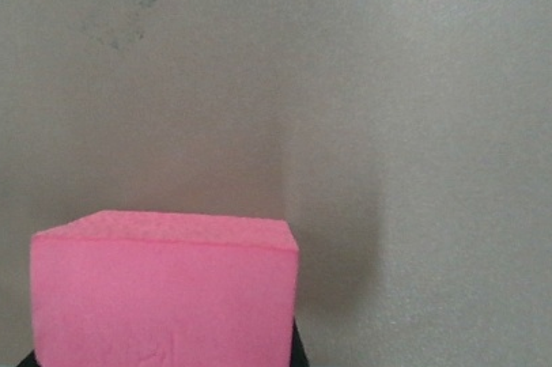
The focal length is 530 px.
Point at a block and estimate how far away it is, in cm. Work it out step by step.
Position in the image: (165, 309)
Edges: (36, 344), (290, 344)
Apparent span = 290 - 36 = 254 px
Actual span ≈ 5.7 cm
Depth = focal length · actual span / apparent span = 530 · 5.7 / 254 = 11.9 cm
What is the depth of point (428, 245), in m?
0.163
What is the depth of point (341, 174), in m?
0.167
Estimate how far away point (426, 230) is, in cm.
16.3
